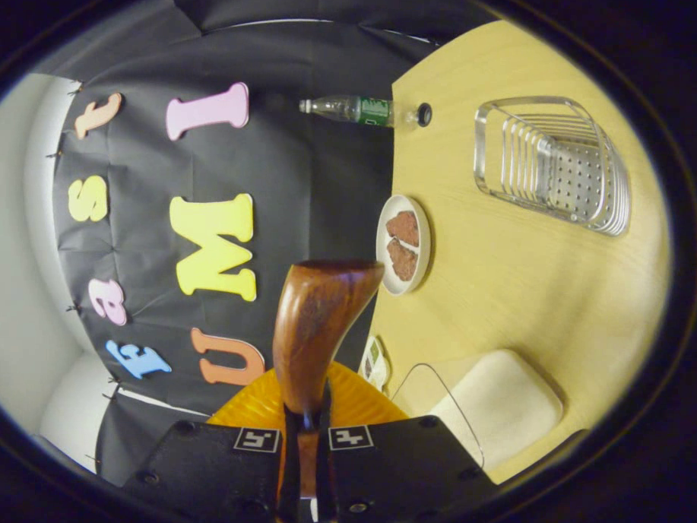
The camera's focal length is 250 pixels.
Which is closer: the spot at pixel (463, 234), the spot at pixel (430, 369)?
The spot at pixel (463, 234)
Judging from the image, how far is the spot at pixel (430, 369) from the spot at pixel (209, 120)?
0.892 m
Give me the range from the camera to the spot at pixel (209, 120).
0.520 m
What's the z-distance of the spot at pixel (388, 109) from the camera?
0.364 m
